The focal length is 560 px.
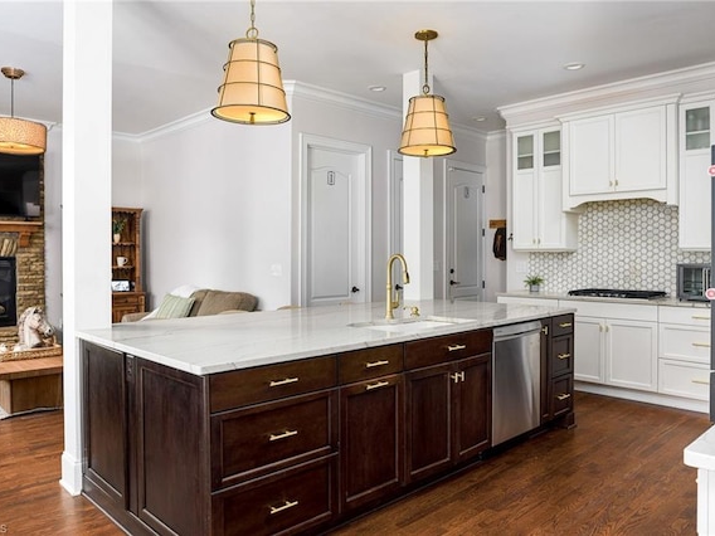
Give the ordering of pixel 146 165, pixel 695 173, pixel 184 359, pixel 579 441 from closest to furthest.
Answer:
pixel 184 359 < pixel 579 441 < pixel 695 173 < pixel 146 165

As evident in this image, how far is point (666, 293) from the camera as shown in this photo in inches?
198

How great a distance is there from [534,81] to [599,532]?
3.71 m

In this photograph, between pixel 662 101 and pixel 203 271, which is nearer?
pixel 662 101

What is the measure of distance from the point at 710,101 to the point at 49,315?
7.04 meters

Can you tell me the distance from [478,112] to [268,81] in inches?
151

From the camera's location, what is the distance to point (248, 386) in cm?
211

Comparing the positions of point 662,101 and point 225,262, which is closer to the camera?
point 662,101

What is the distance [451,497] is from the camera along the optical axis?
9.43 feet

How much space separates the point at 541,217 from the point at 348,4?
3087 millimetres

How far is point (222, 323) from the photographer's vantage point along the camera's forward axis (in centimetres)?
308

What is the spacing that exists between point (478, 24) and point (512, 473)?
280 centimetres

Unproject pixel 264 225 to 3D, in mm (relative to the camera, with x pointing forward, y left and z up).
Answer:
(5369, 881, 402)

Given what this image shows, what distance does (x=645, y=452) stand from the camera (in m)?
3.55

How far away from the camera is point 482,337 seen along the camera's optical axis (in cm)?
325

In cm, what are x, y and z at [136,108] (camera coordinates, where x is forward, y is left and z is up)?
(590, 231, 167)

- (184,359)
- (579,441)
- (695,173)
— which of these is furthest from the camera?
(695,173)

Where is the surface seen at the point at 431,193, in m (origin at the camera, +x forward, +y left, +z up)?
(4.76, -0.62, 0.63)

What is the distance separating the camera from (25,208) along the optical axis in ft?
20.9

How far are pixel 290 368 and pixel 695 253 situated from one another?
13.5 ft

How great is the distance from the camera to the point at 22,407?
431cm

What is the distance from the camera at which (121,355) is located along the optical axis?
2.48 metres

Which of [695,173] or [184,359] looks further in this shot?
[695,173]
